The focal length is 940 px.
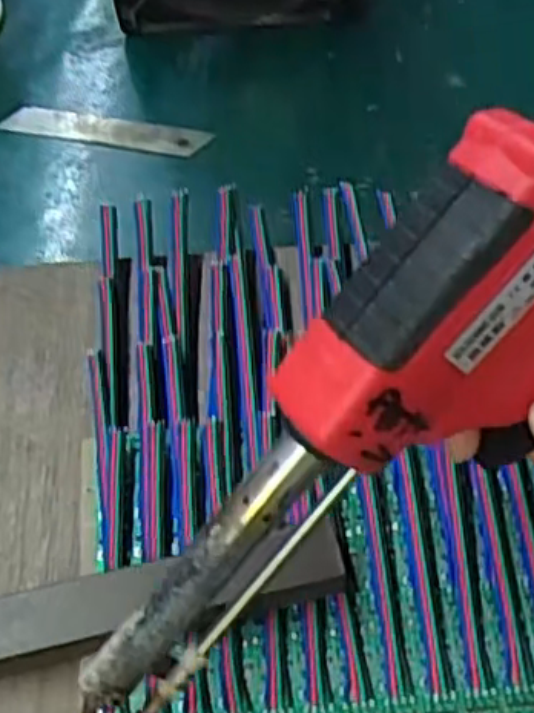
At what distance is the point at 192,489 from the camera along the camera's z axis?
30.6 cm

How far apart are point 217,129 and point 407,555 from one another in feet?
0.82

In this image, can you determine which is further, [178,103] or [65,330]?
[178,103]

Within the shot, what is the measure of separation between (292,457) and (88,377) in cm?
13.9

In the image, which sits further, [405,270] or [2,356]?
[2,356]

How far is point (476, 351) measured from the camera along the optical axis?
0.21m

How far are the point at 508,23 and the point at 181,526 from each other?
31.7 cm

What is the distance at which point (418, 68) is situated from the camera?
468mm

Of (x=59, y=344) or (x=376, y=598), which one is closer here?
(x=376, y=598)

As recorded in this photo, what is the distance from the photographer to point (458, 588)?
0.29 meters

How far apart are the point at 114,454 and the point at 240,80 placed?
0.24 meters

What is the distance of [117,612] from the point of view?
26.8 centimetres

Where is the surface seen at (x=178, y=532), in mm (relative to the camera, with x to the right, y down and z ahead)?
(-29, 57, 300)

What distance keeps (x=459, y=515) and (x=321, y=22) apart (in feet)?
0.97

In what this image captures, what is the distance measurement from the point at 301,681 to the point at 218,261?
0.512 ft

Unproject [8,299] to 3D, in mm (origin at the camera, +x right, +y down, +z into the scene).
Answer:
(-98, -21, 361)

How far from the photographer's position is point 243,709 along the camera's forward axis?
268 millimetres

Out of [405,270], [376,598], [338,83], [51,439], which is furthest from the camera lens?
[338,83]

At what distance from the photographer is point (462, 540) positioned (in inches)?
11.57

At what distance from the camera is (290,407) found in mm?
209

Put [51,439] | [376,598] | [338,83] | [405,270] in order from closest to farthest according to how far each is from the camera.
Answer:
1. [405,270]
2. [376,598]
3. [51,439]
4. [338,83]

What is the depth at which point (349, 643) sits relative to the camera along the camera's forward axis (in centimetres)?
27.8

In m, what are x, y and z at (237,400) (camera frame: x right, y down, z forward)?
(-0.010, 0.015, 0.319)
